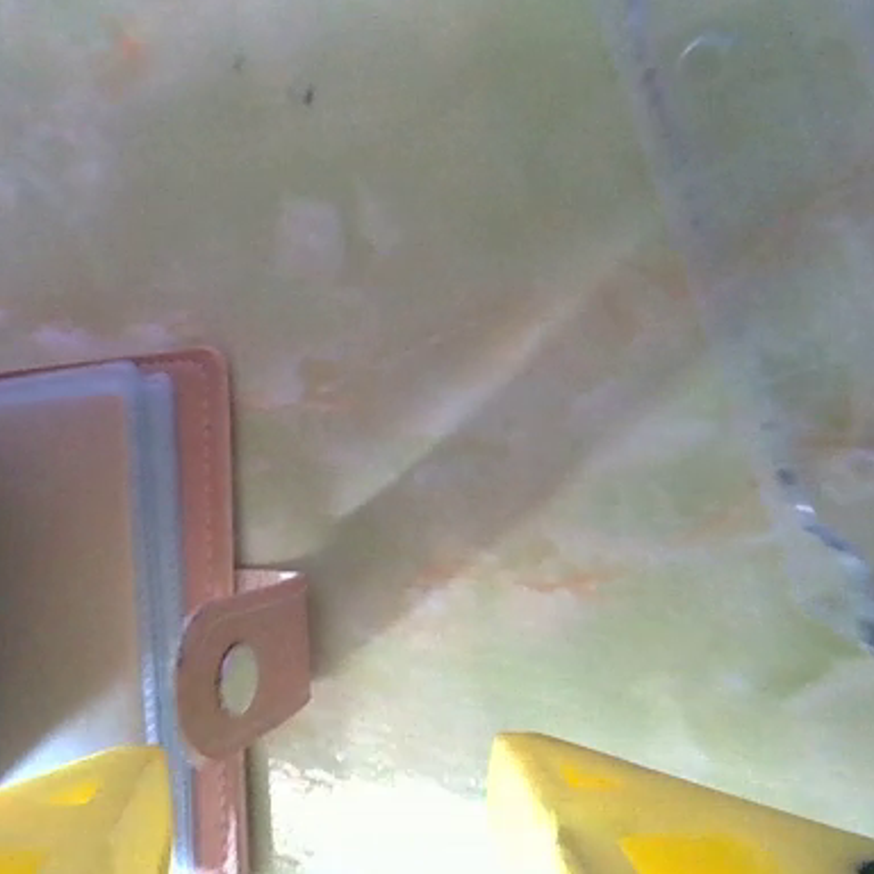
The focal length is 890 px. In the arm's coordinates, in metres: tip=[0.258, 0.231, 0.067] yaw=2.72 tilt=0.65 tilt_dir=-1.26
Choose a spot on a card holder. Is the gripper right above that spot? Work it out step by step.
Card holder: pixel (39, 495)
Where the gripper would land: (486, 666)
Offset right in the image ≈ -0.090 m
Offset up in the image ≈ 0.029 m
Image right, in the arm's axes = (cos(yaw), sin(yaw)) = (cos(2.72), sin(2.72)) = (-0.912, 0.409)
Image up, in the arm's axes = (-sin(yaw), cos(yaw)) = (-0.409, -0.912)
Move = offset right * image right + offset up * image up = -0.090 * (-0.912, 0.409) + 0.029 * (-0.409, -0.912) = (0.070, -0.063) m
New position = tip + move = (0.258, 0.231) + (0.070, -0.063) = (0.328, 0.168) m
Distance to move = sqrt(0.070^2 + (-0.063)^2) = 0.094 m
Lined up (within 0.02 m)? 0.094 >= 0.02, so no
